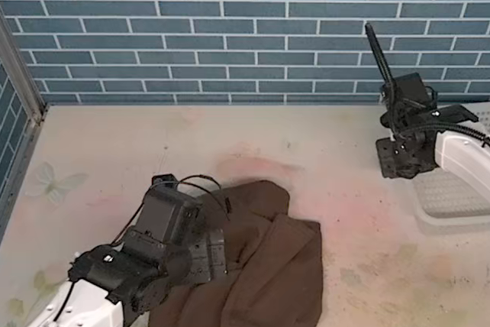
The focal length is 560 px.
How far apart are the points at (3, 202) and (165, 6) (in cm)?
51.1
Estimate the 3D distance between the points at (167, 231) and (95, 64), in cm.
68.2
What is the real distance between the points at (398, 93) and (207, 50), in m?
0.491
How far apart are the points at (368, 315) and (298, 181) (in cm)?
29.6
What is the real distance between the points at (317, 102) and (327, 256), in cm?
37.7
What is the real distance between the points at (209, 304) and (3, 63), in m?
0.680
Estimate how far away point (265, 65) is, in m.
1.183
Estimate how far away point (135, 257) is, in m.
0.627
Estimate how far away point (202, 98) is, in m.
1.254
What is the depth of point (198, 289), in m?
0.860
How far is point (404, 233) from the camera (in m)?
1.016
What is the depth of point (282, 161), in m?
1.129
